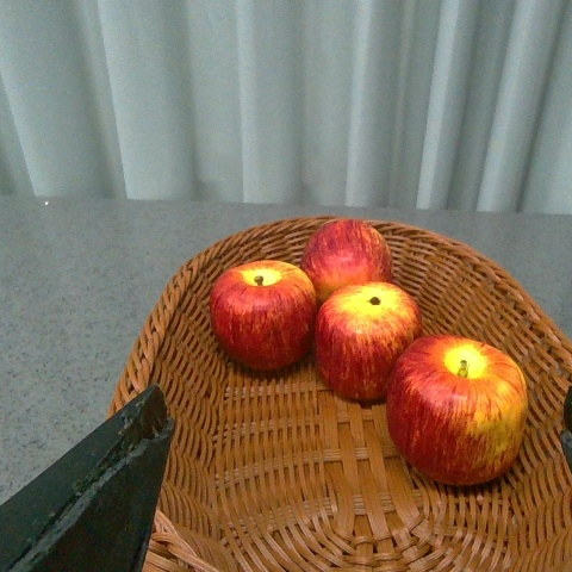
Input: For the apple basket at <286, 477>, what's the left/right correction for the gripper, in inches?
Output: Roughly 0.9 inches to the left.
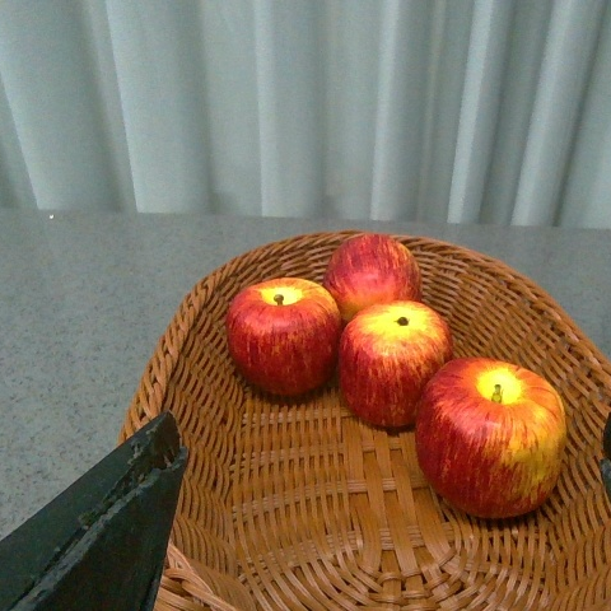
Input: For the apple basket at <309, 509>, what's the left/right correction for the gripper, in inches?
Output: Roughly 0.9 inches to the left.
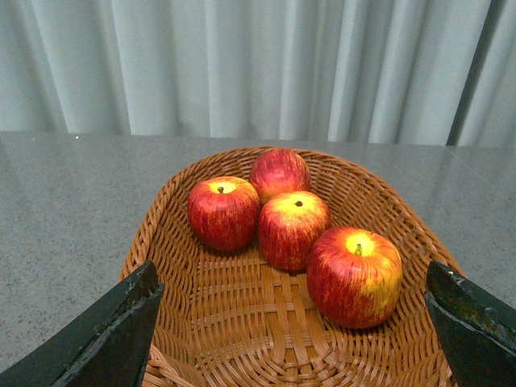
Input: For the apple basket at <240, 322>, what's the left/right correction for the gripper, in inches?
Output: Roughly 0.9 inches to the left.
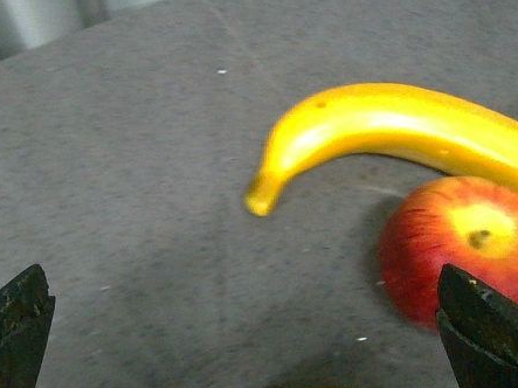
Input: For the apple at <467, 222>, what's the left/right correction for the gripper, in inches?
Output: Roughly 4.2 inches to the right.
